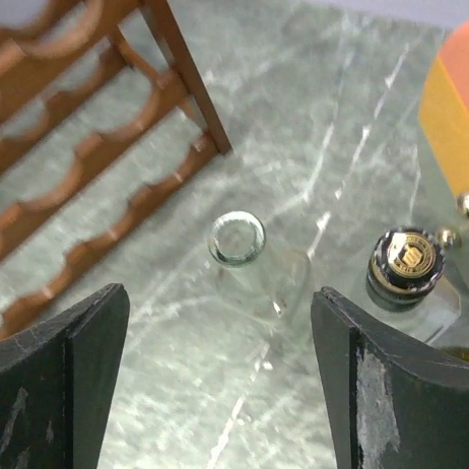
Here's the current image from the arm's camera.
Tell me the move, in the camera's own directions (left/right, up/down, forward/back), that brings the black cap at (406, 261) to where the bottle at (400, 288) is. Left by 0.002 metres, down by 0.011 metres and forward by 0.002 metres
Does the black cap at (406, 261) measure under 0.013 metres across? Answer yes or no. No
